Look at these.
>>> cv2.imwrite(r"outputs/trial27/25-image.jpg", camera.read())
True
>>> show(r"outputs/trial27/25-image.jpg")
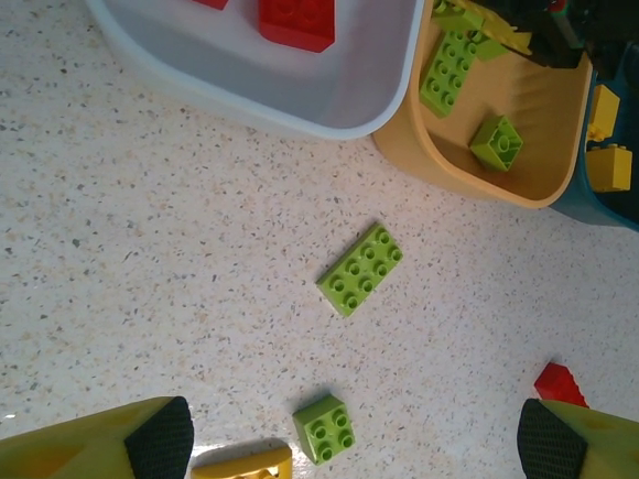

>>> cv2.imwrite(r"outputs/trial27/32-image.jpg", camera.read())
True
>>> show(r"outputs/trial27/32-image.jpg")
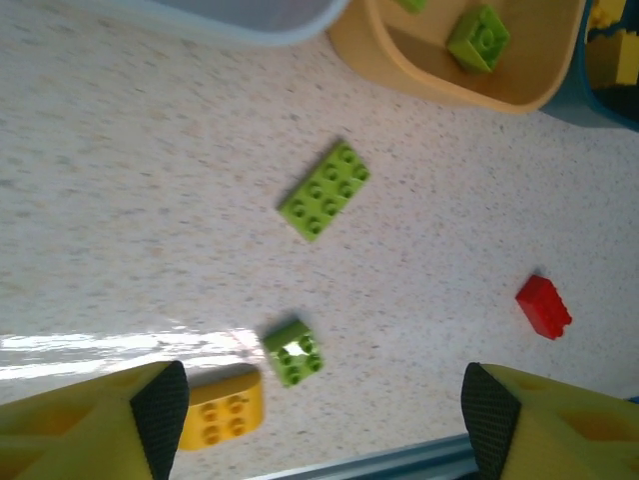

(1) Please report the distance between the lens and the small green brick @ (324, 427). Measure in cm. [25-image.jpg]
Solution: 27.3
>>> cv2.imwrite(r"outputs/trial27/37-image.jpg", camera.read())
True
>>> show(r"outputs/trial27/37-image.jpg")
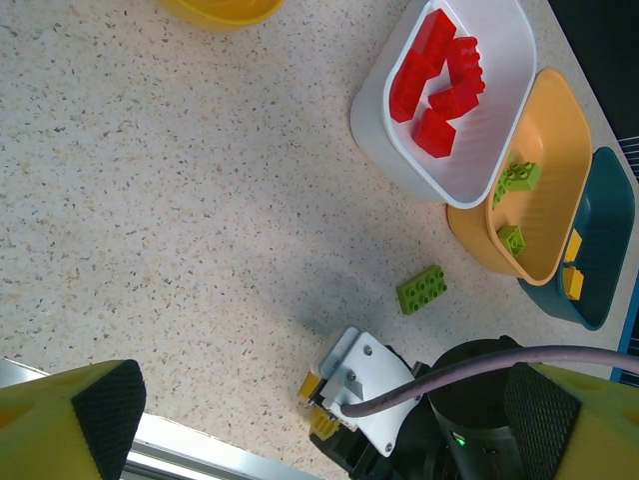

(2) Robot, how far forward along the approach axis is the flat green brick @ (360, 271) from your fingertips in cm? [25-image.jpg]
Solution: 19.1
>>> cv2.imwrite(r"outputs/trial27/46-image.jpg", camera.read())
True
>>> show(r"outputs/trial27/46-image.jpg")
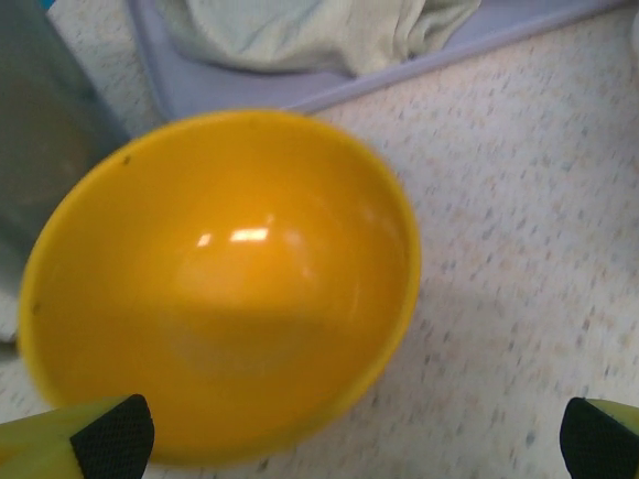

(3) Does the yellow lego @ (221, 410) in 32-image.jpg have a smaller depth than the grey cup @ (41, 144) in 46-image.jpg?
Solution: No.
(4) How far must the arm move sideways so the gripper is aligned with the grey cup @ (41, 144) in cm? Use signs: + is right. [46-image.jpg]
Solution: -9.1
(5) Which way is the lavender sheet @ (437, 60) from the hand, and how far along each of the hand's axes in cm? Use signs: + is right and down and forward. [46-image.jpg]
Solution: 4.2, -6.6, 18.3
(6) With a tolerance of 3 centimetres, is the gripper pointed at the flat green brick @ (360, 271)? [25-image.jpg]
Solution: No.
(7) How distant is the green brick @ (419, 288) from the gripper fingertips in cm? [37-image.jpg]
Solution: 33.7
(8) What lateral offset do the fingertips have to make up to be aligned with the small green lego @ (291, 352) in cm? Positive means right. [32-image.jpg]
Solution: -2.1
